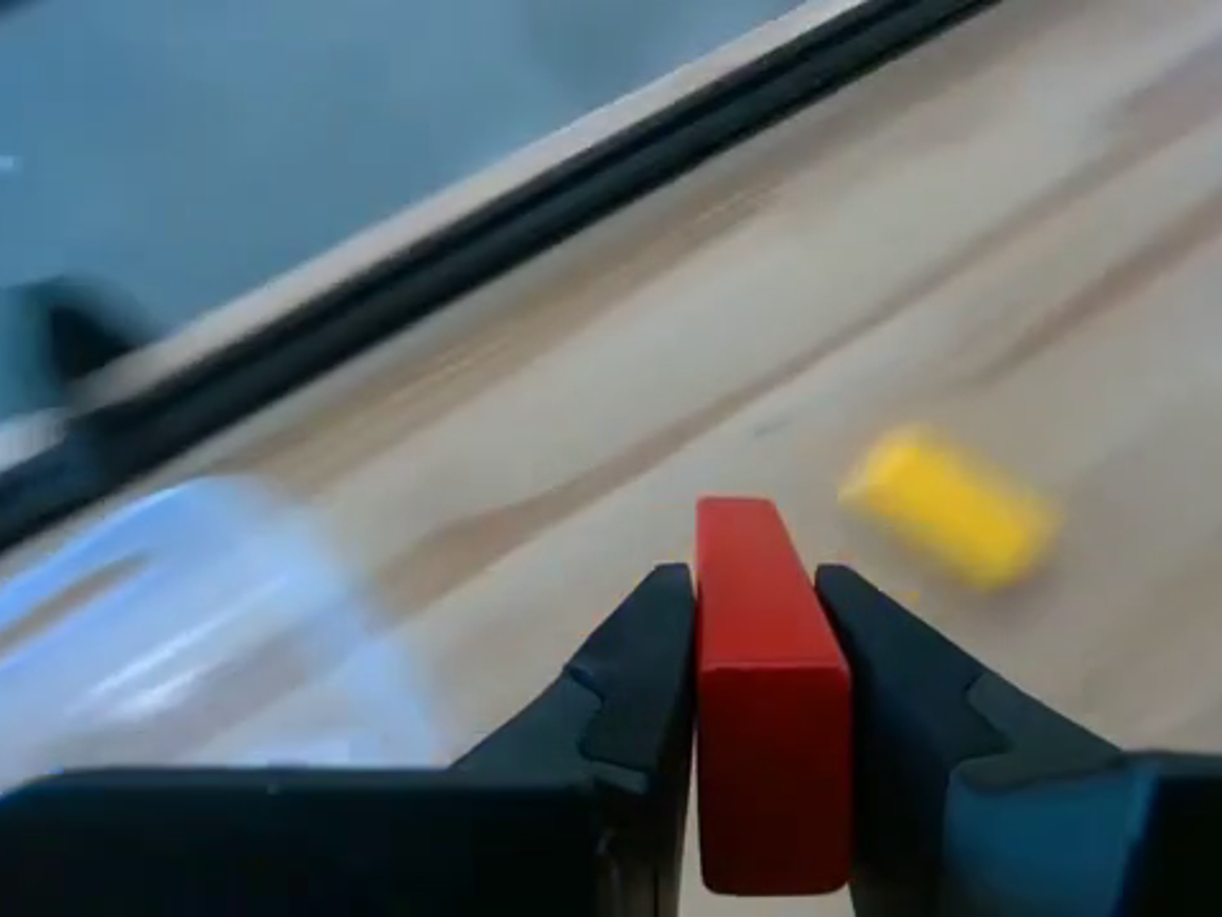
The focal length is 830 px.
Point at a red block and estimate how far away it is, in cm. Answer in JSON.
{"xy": [772, 673], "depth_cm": 7.6}
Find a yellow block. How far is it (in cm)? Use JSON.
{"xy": [961, 510], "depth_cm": 29.3}
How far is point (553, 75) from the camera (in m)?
1.392
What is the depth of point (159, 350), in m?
0.301
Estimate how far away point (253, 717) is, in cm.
27.7
